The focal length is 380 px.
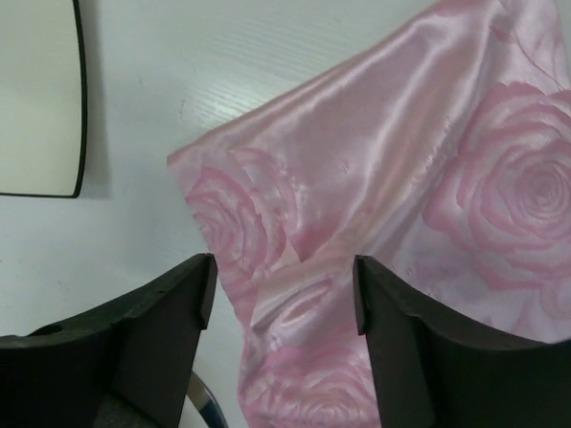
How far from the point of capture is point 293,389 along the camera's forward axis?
0.924 ft

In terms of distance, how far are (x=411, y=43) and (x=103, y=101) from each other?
0.861ft

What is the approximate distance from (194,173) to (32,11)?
21.6cm

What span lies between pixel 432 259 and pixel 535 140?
0.342 feet

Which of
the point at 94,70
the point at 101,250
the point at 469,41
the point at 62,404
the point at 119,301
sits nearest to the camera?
the point at 62,404

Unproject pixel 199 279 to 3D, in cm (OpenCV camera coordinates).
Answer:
(-3.1, 2.4, 13.7)

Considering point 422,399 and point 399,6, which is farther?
point 399,6

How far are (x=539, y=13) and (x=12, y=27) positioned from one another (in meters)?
0.431

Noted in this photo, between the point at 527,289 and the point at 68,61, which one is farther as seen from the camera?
the point at 68,61

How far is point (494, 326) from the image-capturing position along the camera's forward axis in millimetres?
265

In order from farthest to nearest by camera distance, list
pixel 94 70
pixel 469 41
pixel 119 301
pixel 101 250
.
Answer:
pixel 101 250
pixel 94 70
pixel 469 41
pixel 119 301

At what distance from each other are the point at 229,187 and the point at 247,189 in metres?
0.016

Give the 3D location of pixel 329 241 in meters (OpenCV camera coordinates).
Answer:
(0.034, 0.022, 0.293)

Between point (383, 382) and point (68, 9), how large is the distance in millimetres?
390

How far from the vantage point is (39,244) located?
38.3 cm

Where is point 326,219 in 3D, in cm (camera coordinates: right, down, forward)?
(3.2, 0.4, 29.1)

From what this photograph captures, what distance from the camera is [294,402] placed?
0.279m

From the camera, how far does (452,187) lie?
26.0 cm

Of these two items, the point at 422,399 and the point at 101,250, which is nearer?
the point at 422,399

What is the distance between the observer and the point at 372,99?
0.874ft

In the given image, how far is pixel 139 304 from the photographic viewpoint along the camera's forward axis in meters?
0.094

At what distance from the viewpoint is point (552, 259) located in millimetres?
250

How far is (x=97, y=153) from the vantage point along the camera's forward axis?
348mm
